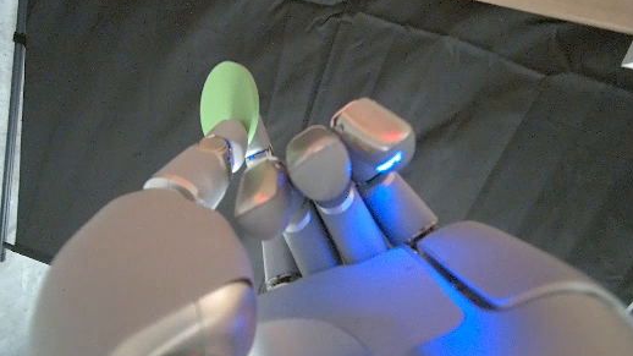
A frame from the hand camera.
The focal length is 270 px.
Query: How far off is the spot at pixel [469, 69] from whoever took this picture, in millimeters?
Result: It's about 597 mm away.
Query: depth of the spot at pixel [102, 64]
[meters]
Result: Estimated at 0.625 m.
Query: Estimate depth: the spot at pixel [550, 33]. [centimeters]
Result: 57.7 cm.
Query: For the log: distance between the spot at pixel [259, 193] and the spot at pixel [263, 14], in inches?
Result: Straight line: 23.9 in.
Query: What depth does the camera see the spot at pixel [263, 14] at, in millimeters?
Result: Depth: 589 mm.
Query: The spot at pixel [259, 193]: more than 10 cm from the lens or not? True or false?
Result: False.
